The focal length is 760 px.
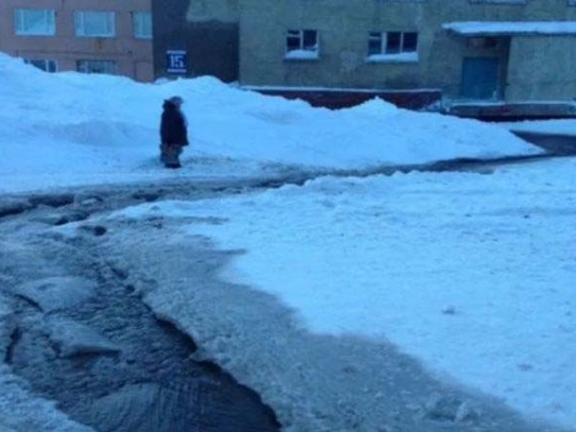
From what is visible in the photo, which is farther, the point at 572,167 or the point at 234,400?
the point at 572,167

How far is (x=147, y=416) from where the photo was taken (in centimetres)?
455

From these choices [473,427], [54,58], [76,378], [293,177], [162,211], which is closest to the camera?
[473,427]

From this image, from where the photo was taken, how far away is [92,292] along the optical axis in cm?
680

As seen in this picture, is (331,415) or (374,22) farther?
(374,22)

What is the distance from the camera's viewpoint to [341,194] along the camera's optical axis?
1096 cm

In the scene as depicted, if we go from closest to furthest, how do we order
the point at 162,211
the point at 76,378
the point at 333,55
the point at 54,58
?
the point at 76,378, the point at 162,211, the point at 333,55, the point at 54,58

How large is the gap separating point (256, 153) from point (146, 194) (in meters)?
5.11

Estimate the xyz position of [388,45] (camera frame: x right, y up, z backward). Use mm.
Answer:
(4088, 6934, -31109)

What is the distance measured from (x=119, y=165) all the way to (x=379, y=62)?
61.3ft

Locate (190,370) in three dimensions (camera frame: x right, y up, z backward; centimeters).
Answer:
(-67, -106, -523)

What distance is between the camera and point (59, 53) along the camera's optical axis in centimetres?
4357

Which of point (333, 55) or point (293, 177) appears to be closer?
point (293, 177)

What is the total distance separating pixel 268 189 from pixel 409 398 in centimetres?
767

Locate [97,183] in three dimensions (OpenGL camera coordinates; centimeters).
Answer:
(-314, 54, -1250)

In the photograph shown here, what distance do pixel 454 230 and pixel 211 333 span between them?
3966mm

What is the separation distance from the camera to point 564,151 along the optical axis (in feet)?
64.8

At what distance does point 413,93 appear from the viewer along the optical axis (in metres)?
30.0

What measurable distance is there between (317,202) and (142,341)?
15.9 feet

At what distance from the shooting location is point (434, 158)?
57.9 feet

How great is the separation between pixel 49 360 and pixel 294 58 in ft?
85.0

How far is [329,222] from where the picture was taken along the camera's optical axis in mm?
9116

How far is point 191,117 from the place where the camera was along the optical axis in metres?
18.3
